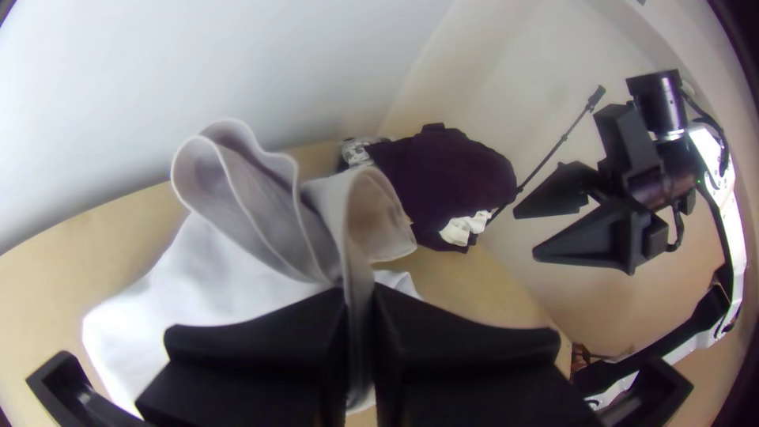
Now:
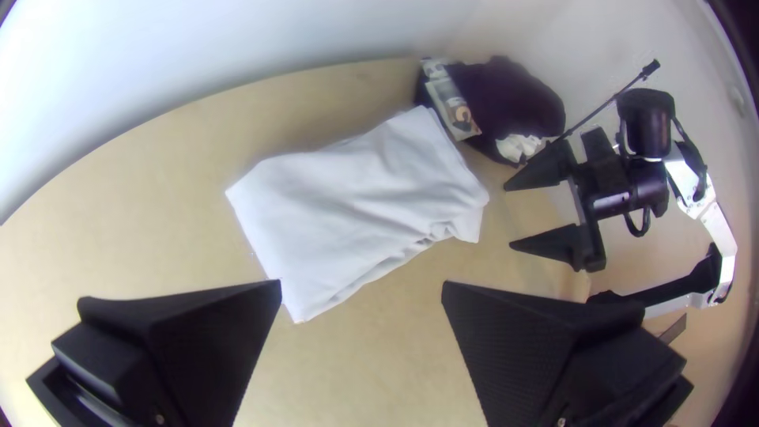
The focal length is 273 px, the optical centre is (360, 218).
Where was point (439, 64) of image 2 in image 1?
[359, 145]
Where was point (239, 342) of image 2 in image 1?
on the gripper
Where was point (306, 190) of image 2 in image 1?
hidden
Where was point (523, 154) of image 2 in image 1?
[472, 234]
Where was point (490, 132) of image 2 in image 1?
[426, 223]
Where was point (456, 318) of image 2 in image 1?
on the gripper
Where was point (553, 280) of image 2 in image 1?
hidden
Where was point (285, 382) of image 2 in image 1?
out of view
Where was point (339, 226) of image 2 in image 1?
hidden
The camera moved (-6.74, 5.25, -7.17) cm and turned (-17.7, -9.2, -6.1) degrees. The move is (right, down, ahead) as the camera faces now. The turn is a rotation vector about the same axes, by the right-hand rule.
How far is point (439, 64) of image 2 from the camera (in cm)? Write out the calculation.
Match in image 1: (359, 145)
Lens distortion: too large to triangulate
Depth by eye ≈ 45.8 cm
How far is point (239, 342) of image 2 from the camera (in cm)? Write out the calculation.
Match in image 1: it moves with the camera, so can't triangulate
Depth by eye ≈ 7.2 cm
